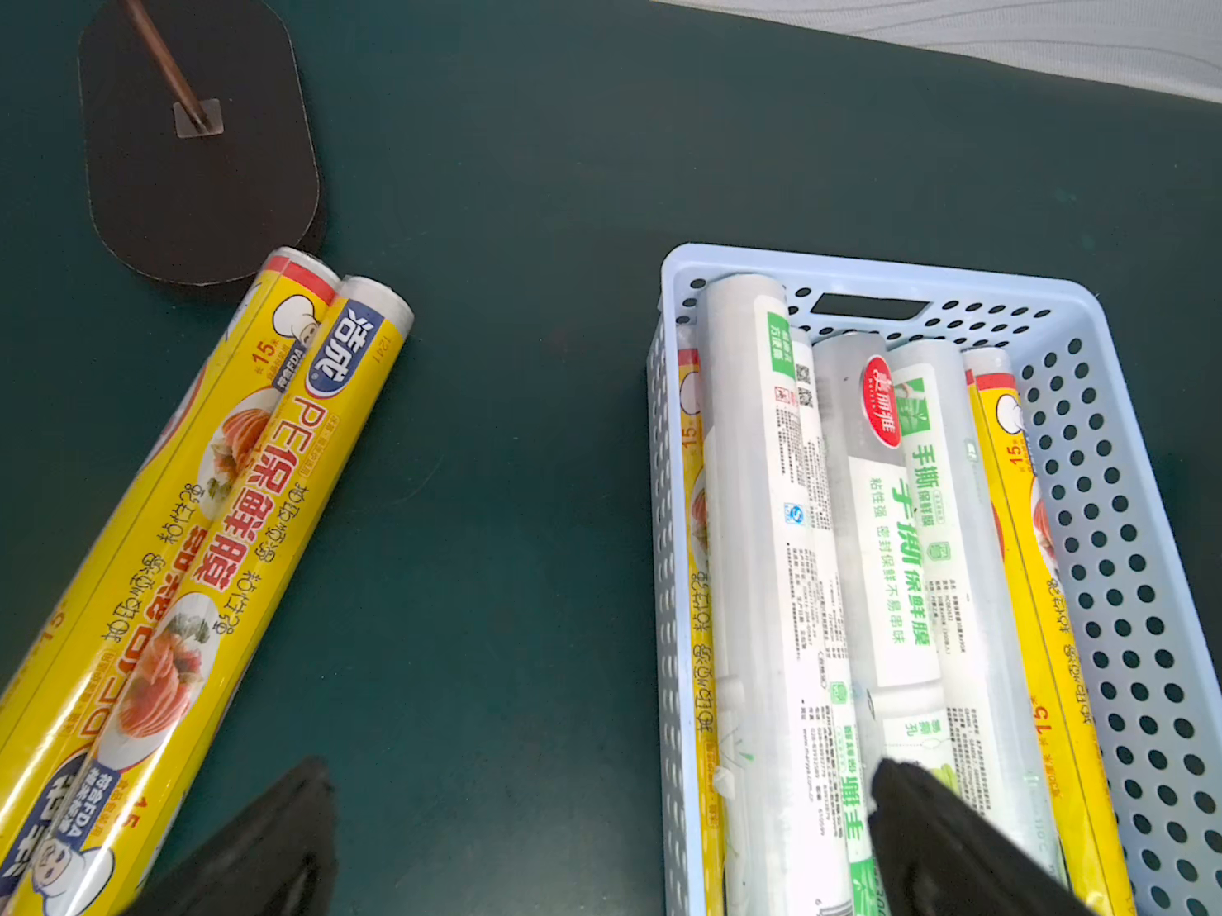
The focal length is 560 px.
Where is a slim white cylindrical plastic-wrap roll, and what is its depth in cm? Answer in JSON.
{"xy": [787, 869], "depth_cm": 20.7}
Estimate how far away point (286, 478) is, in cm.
26.3
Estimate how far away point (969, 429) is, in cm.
31.6
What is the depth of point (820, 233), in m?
0.406
